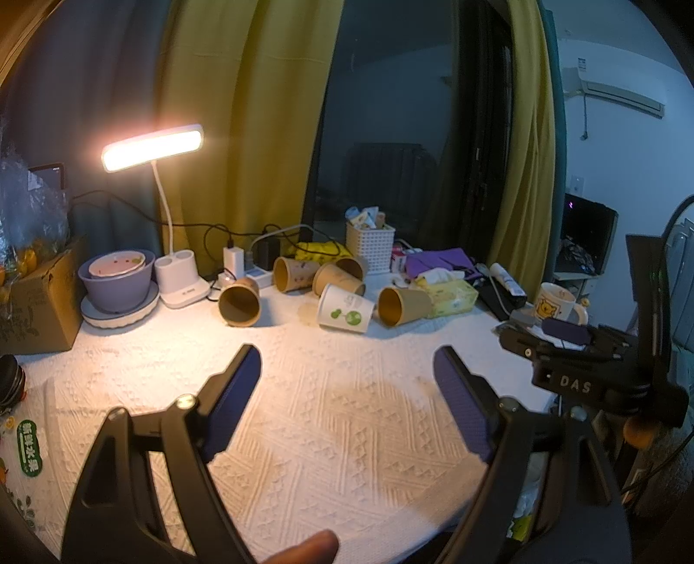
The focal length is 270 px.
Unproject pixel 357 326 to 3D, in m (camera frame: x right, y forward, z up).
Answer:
(0.020, 0.413, -0.071)

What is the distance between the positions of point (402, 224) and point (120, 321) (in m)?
0.964

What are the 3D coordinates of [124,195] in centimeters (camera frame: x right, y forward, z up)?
(-42.8, 36.2, 16.6)

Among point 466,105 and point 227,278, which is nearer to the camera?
point 227,278

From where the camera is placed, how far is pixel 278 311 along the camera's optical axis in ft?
1.540

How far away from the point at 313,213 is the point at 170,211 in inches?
14.47

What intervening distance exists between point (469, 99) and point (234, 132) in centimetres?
110.3

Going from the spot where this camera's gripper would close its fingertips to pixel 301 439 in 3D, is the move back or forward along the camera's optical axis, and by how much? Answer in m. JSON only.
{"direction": "forward", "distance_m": 0.108}

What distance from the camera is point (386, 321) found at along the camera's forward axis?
1.519ft

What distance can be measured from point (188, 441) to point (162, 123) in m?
0.493

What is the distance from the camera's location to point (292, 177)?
0.536 metres

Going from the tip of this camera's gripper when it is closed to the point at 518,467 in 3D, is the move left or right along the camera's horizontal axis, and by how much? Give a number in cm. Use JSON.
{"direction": "right", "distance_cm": 4.6}

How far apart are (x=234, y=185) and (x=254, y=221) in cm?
9.2

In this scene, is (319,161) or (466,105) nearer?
(319,161)

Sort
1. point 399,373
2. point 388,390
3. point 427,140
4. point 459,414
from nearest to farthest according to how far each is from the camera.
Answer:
point 459,414 < point 388,390 < point 399,373 < point 427,140

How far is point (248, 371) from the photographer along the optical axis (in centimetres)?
10.2

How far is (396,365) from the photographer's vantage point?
367mm

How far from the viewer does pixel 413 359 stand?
14.89 inches

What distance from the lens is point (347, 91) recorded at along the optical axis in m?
0.656

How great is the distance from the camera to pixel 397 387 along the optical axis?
32.5 cm

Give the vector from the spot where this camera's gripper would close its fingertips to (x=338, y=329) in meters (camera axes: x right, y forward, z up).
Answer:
(-0.010, 0.307, -0.046)

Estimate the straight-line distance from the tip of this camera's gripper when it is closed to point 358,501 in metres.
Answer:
0.171

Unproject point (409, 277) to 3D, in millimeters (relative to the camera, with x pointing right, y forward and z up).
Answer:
(156, 632, 9)

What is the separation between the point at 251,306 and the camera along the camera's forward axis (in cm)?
44.9

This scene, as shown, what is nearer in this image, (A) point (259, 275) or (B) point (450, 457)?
(B) point (450, 457)

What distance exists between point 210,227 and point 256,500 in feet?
1.516

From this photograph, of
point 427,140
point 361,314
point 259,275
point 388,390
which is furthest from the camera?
point 427,140
